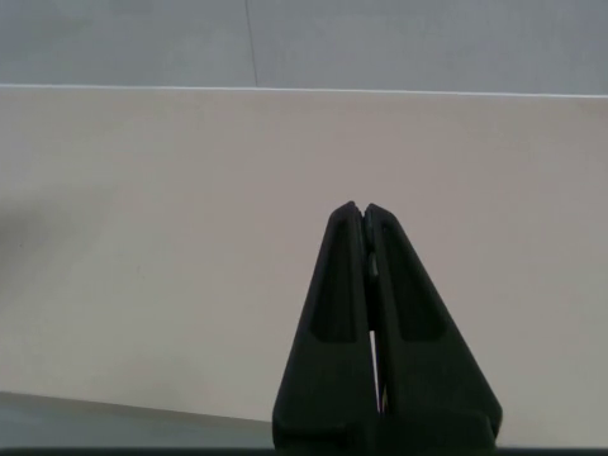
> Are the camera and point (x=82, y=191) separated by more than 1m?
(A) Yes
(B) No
B
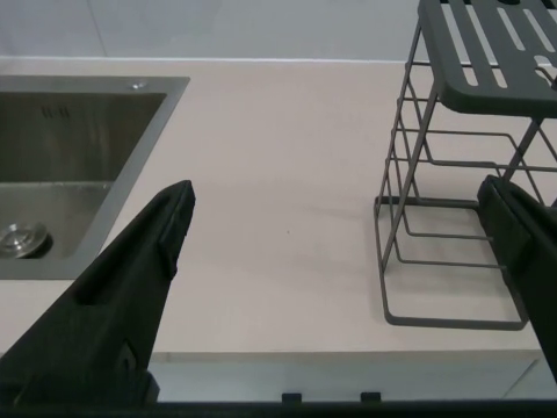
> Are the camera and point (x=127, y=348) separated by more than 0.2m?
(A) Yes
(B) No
B
